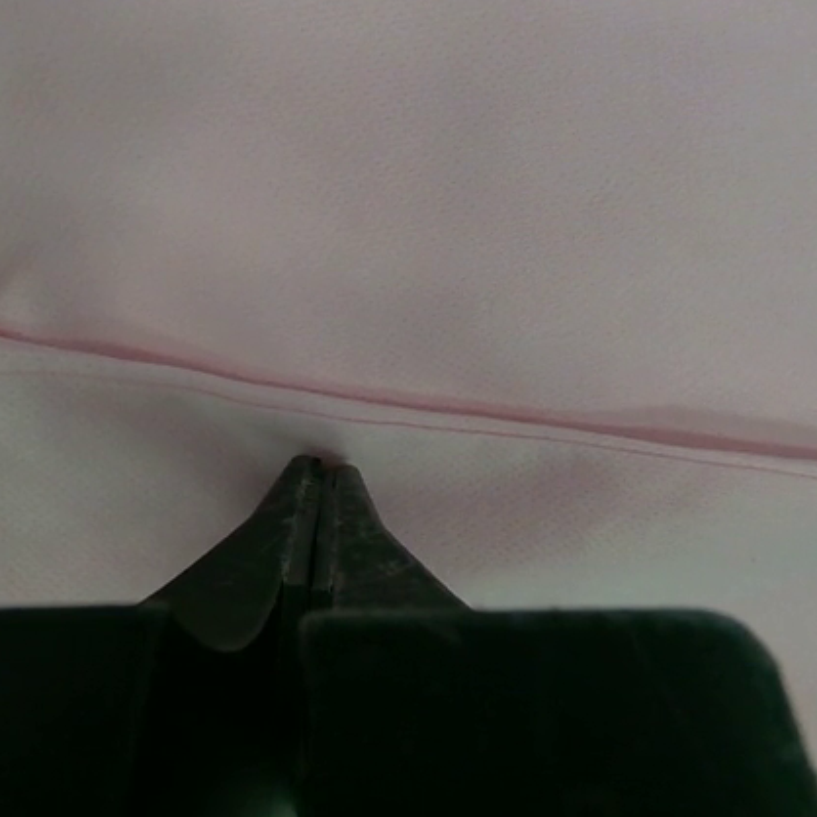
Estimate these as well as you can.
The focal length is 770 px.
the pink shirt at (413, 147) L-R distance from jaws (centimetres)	1.5 to the right
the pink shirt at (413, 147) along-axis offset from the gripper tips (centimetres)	2.9
